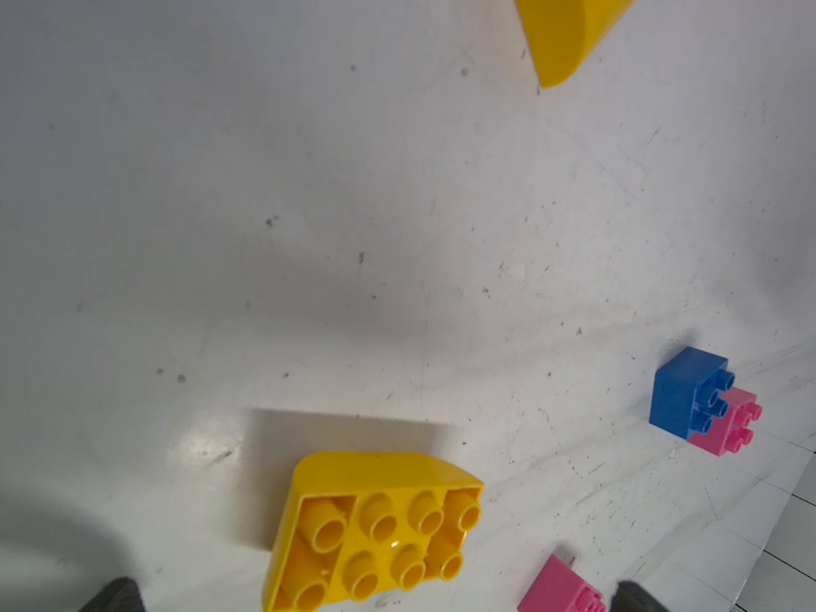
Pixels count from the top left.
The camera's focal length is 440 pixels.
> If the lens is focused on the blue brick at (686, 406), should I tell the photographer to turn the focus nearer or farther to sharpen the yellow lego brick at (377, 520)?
Nearer.
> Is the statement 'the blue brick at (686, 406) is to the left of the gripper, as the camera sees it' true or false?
False.
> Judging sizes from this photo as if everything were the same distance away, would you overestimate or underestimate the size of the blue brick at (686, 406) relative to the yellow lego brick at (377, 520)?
Underestimate.
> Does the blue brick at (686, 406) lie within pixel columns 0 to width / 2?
No.
